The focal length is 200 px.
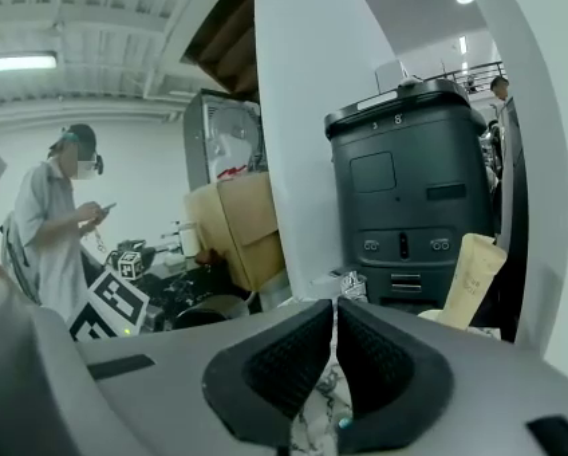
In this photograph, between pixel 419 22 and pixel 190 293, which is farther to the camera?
pixel 419 22

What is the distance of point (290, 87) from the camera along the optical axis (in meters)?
0.78

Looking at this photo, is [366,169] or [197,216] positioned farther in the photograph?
[197,216]

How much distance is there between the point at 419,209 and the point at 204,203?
83.5 centimetres

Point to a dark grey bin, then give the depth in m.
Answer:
(409, 187), 0.506 m

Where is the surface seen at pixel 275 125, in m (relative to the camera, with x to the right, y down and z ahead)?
(-0.049, -0.403, 0.752)

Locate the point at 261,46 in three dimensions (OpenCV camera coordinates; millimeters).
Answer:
(-148, -799, 715)

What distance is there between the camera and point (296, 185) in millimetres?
822

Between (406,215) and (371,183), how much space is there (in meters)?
0.15

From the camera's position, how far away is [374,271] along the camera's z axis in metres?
0.66

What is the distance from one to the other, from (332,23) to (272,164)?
1.24 m

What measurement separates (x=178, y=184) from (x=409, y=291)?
3310 mm

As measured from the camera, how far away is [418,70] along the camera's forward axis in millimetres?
3679

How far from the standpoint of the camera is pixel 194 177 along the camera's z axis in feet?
5.48

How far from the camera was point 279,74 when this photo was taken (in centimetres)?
73.4

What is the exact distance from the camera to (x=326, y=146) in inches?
36.98

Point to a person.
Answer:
(50, 232)

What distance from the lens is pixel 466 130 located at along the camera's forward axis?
37.5cm

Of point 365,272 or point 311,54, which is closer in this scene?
point 365,272
